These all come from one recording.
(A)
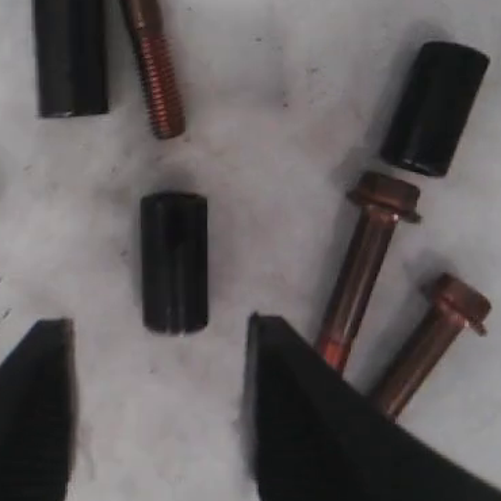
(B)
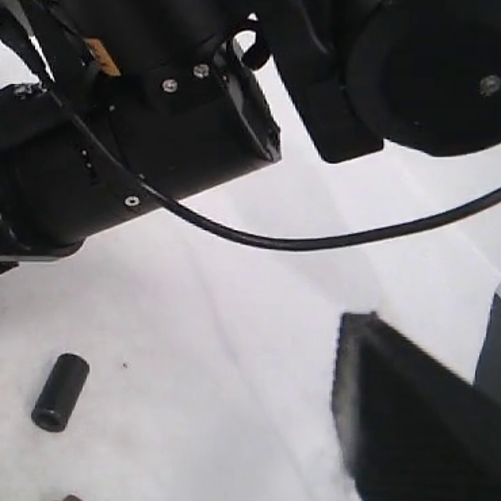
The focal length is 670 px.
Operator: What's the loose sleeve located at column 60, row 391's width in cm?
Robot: The width across the loose sleeve located at column 60, row 391 works out to 1.7 cm.
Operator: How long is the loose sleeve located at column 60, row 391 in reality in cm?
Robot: Along its longest axis, the loose sleeve located at column 60, row 391 measures 3.6 cm.
